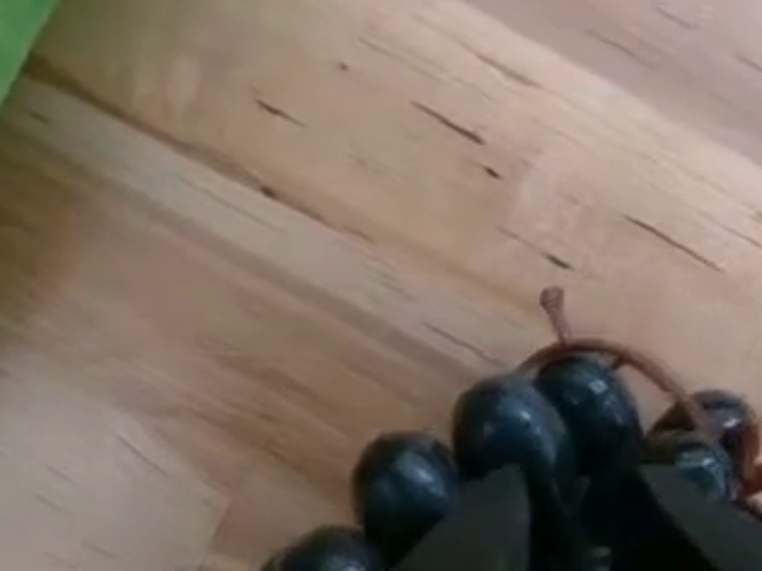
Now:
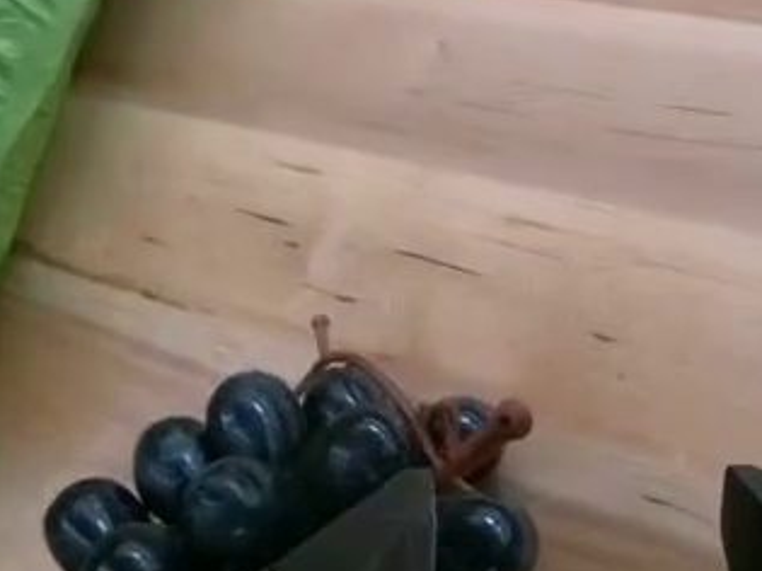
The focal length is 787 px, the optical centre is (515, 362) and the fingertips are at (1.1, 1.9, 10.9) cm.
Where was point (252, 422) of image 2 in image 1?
[522, 431]
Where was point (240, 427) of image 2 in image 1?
[508, 437]
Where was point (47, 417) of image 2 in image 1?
[103, 339]
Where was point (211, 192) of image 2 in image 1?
[373, 64]
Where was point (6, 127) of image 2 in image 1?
out of view
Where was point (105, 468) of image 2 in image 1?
[207, 424]
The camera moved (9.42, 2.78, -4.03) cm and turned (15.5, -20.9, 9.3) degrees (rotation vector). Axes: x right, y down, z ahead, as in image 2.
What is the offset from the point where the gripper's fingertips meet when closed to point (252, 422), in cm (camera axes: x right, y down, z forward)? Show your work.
Match in image 1: (522, 431)
Lens distortion: small
With the camera's turn undone = (522, 431) rotated by (-15.5, 20.9, -9.3) degrees = (868, 645)
Disparity in x = 868 - 252 = 616 px
Pixels from centre = 868 - 515 = 353 px
Depth = (focal length · move right - pixels from centre · move ahead) / disparity = (787 · 9.42 - 353 · (-4.03)) / 616 = (7413.54 - (-1422.59)) / 616 = 8836.13 / 616 = 14.3 cm
Right of the camera = (x - centre x) · depth / focal length = (252 - 515) · 14.3 / 787 = -4.8 cm
Down from the camera = (y - centre y) · depth / focal length = (422 - 362) · 14.3 / 787 = 1.1 cm
From the fingertips = (right, down, depth) - fingertips = (-4.8, 1.1, 14.3) - (1.1, 1.9, 10.9) = (-5.9, -0.8, 3.4) cm
Between the fingers? no
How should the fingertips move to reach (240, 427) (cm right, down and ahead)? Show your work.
Match in image 1: (508, 437)
Lens distortion: small
With the camera's turn undone = (508, 437) rotated by (-15.5, 20.9, -9.3) degrees = (852, 653)
Disparity in x = 852 - 240 = 612 px
Pixels from centre = 852 - 515 = 337 px
Depth = (focal length · move right - pixels from centre · move ahead) / disparity = (787 · 9.42 - 337 · (-4.03)) / 612 = (7413.54 - (-1358.11)) / 612 = 8771.65 / 612 = 14.3 cm
Right of the camera = (x - centre x) · depth / focal length = (240 - 515) · 14.3 / 787 = -5.0 cm
Down from the camera = (y - centre y) · depth / focal length = (427 - 362) · 14.3 / 787 = 1.2 cm
From the fingertips = (right, down, depth) - fingertips = (-5.0, 1.2, 14.3) - (1.1, 1.9, 10.9) = (-6.1, -0.7, 3.4) cm
Between the fingers? no
